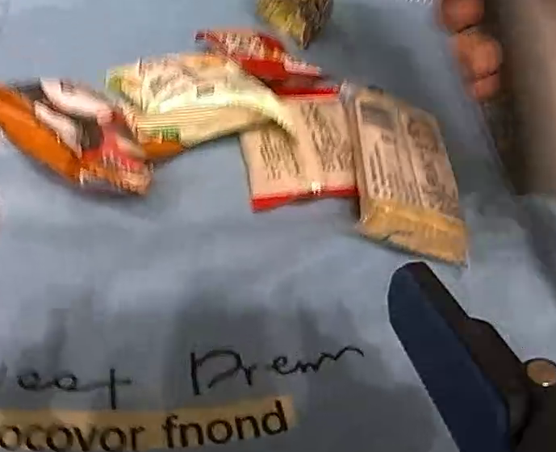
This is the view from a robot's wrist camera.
Does pixel 336,320 sit beyond the 9 centimetres mark from the camera?
Answer: Yes.
Which has the larger distance to the camera, pixel 232,420 or pixel 182,24?
Answer: Pixel 182,24.
Let me check the distance from pixel 40,402 to pixel 182,24. (Unit: cm) No need to be exact.
Answer: About 28 centimetres.
depth check: pixel 249,186 vs pixel 334,335, which is farther
Answer: Pixel 249,186.
